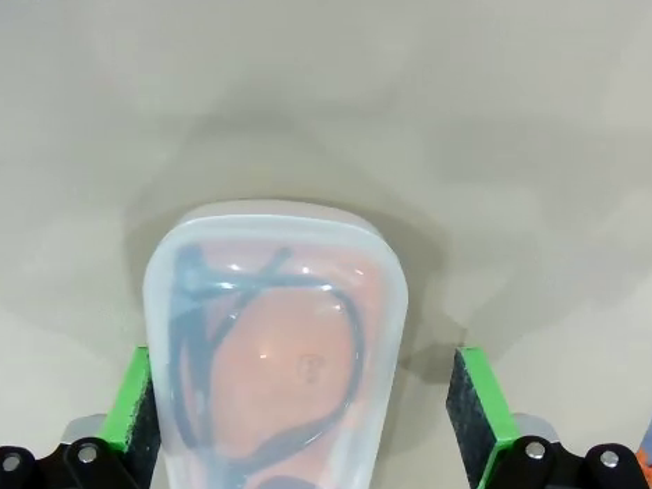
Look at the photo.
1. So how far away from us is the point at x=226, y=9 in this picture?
About 107mm from the camera.
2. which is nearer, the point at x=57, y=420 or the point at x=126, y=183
Pretty sure it's the point at x=126, y=183.
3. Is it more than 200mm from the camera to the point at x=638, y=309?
Nope.
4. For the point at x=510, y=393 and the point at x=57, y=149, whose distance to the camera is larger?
The point at x=510, y=393 is the more distant one.
